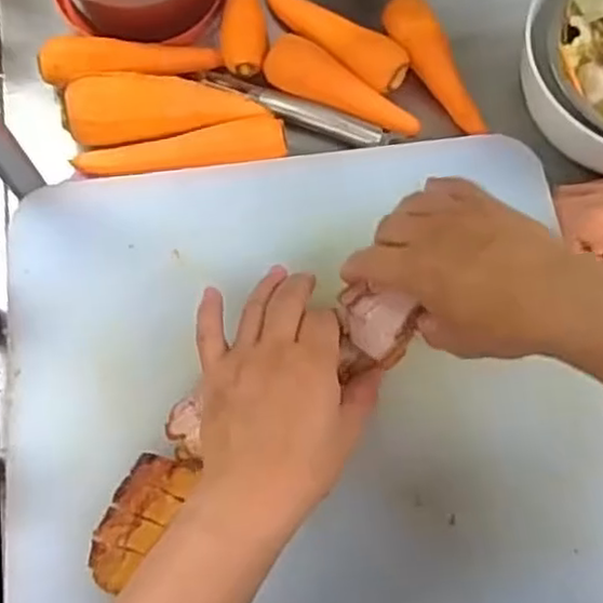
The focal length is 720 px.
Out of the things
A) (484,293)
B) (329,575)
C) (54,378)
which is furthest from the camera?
(54,378)

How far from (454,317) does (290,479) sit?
0.123 metres

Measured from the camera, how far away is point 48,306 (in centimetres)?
49.5

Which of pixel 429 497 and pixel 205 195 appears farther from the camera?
pixel 205 195

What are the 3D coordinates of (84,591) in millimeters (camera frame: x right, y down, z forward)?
(-131, 175, 454)

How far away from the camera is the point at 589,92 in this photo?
524mm

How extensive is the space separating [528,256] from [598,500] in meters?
0.200

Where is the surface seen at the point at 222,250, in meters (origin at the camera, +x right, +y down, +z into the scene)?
(-0.056, -0.037, 0.516)

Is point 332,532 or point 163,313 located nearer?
point 332,532

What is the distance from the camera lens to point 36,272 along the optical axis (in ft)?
1.647

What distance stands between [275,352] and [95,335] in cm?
15.2

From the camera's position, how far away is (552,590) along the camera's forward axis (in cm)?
45.6

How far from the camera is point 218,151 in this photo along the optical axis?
549 mm

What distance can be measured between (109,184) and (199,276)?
0.100 metres

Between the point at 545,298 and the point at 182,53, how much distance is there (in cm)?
36.6

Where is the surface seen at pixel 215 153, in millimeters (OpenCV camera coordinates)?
(-65, -113, 549)

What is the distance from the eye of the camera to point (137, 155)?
552 millimetres

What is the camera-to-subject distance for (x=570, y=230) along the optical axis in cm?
52.1

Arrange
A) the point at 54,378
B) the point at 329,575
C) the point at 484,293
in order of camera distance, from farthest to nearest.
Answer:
the point at 54,378 → the point at 329,575 → the point at 484,293

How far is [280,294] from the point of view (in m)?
0.436

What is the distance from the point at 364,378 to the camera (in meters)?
0.451

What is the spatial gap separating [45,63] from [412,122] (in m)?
0.287

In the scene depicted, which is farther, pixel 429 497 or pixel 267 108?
pixel 267 108
